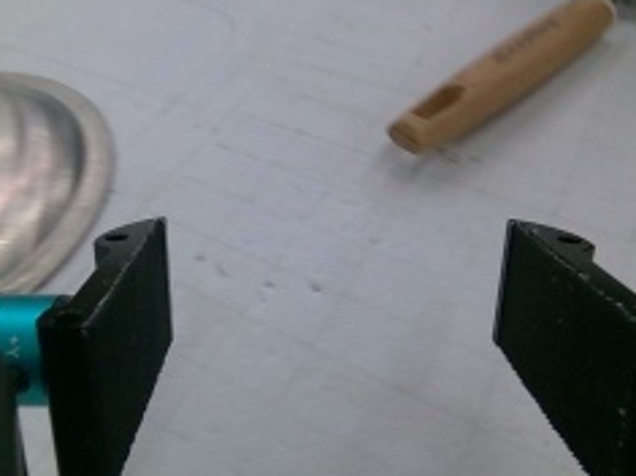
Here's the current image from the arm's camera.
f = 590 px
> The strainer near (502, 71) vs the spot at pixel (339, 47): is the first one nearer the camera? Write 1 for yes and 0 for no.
1
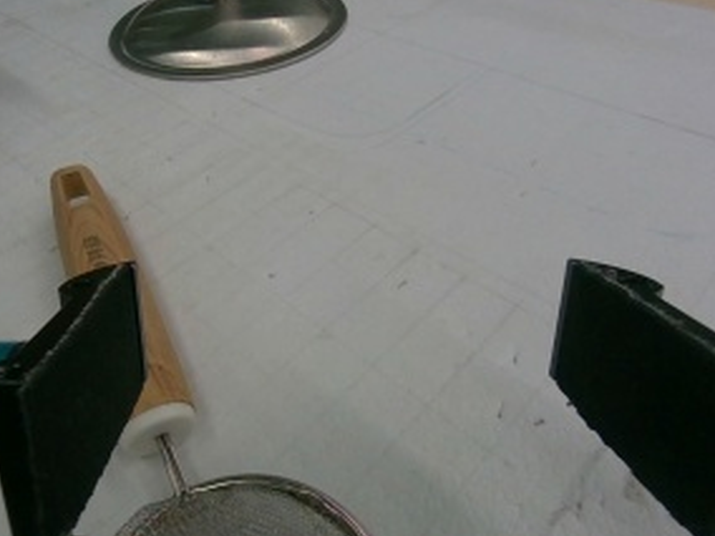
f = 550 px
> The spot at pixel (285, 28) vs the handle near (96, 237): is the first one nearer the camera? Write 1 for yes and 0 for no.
0
